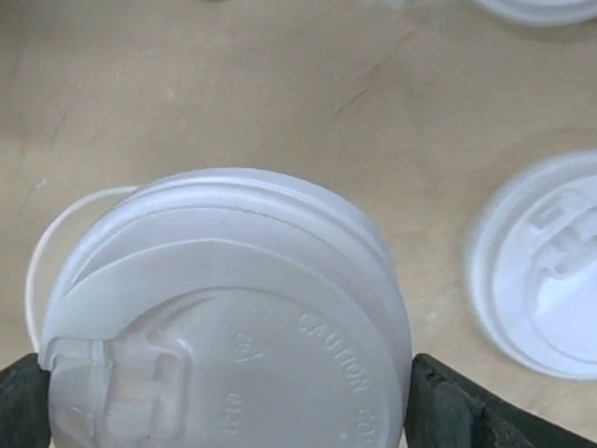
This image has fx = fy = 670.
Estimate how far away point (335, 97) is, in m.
0.285
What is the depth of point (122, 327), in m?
0.134
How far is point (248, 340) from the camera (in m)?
0.133
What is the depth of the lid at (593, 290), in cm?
25.2
